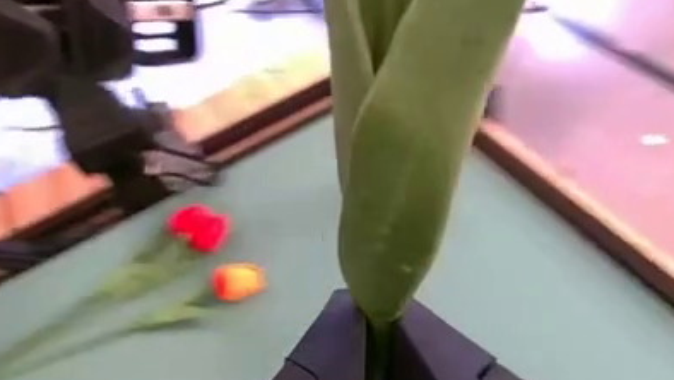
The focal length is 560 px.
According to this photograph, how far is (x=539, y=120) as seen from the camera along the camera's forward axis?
1.948 meters

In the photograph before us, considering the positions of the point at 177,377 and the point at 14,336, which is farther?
the point at 14,336

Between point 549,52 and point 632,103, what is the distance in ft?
1.329

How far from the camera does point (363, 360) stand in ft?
0.244

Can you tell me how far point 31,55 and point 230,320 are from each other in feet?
1.297

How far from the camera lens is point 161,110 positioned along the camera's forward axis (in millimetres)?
785

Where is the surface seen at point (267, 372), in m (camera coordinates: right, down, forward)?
(-0.065, 0.171, 0.511)

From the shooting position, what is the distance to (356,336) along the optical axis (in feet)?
0.267

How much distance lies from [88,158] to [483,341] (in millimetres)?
433

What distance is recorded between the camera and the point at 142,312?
0.576 metres

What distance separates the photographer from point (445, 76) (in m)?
0.080

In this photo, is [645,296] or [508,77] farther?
[508,77]

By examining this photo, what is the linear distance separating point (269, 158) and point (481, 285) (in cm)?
31.4

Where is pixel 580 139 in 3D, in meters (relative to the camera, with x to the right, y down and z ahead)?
(0.811, -0.166, 1.859)

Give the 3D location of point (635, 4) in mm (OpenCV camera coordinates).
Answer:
(1229, -762, 2323)

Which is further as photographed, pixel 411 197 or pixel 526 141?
pixel 526 141

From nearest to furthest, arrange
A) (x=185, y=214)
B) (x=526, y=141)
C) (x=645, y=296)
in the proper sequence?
(x=645, y=296)
(x=185, y=214)
(x=526, y=141)

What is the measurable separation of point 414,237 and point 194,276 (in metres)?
0.547

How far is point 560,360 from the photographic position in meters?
0.476

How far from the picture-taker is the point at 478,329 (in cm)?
50.9

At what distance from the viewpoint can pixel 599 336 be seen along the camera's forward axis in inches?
19.09

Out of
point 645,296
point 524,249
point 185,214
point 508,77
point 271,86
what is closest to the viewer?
point 645,296

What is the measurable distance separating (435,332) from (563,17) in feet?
8.364
